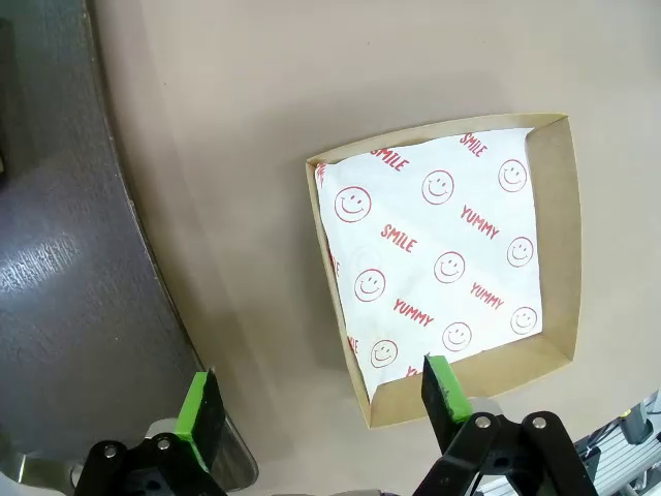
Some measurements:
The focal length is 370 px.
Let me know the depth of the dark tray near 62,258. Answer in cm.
18.0
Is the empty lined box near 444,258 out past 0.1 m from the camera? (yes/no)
Yes
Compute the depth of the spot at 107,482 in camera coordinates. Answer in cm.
6.7
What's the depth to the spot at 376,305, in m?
0.200
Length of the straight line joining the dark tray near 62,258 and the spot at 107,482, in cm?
16.1
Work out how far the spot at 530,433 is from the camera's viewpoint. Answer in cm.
8.1
